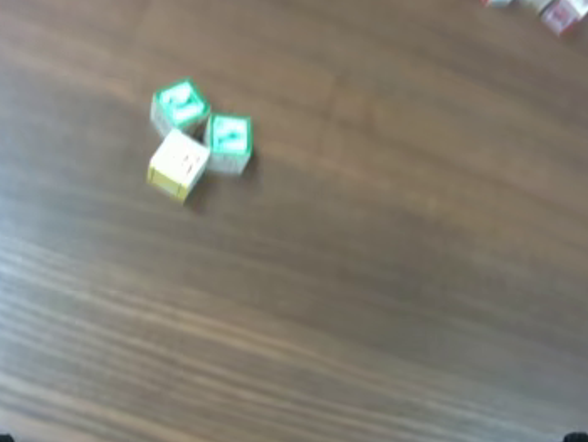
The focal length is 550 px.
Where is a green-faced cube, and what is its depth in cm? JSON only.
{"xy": [229, 135], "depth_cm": 38.0}
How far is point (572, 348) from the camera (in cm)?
45.9
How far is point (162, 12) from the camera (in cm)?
42.3
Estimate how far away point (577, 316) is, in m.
0.469
